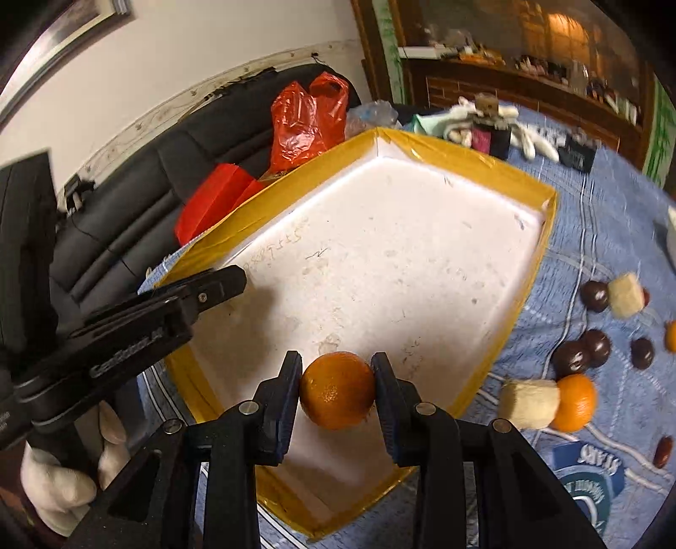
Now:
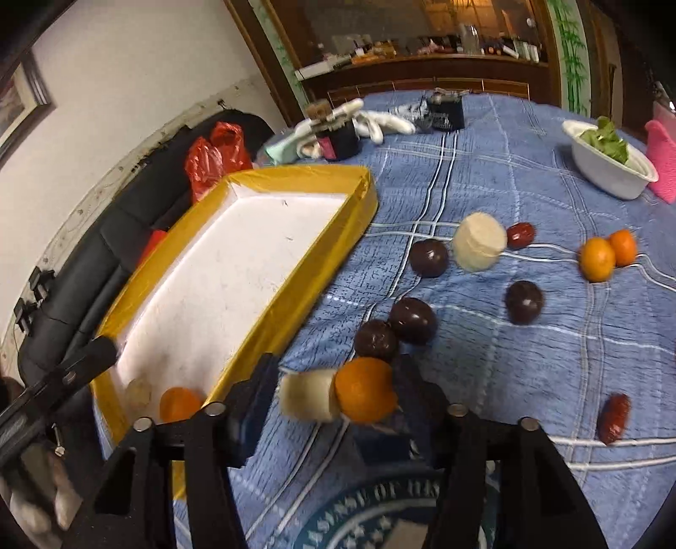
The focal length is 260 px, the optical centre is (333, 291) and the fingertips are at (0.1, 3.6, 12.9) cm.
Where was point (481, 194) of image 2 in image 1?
[617, 249]
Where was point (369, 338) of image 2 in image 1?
[576, 356]
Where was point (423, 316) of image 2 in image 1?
[606, 348]
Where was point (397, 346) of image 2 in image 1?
[584, 367]
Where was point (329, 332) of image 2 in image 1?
[535, 343]
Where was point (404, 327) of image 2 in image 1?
[596, 353]
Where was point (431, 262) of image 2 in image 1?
[600, 301]
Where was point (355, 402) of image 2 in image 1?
[576, 415]
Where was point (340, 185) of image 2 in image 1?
[521, 193]
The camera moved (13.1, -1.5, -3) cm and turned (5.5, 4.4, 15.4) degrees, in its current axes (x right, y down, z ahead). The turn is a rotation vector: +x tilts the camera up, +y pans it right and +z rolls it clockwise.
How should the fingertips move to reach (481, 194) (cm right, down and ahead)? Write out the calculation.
Same point in image 1: (617, 249)
Lens distortion: too large to triangulate
Depth by eye ≈ 20.5 cm
Right of the camera ≈ 14.1 cm
Down from the camera ≈ -9.3 cm
From the fingertips = (right, down, depth) − fingertips = (14.1, -9.3, 20.5) − (0.1, 3.6, 12.9) = (14.0, -12.9, 7.6) cm
Is that point where the fingertips would close? no
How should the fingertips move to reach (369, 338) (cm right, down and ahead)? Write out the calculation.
Same point in image 1: (576, 356)
Lens distortion: too large to triangulate
Depth by eye ≈ 14.2 cm
Right of the camera = (x − centre x) × depth / focal length = (369 − 333) × 14.2 / 260 = 2.0 cm
Down from the camera = (y − centre y) × depth / focal length = (338 − 291) × 14.2 / 260 = 2.6 cm
From the fingertips = (right, down, depth) − fingertips = (2.0, 2.6, 14.2) − (0.1, 3.6, 12.9) = (1.9, -1.0, 1.3) cm
Is that point where the fingertips would close? maybe
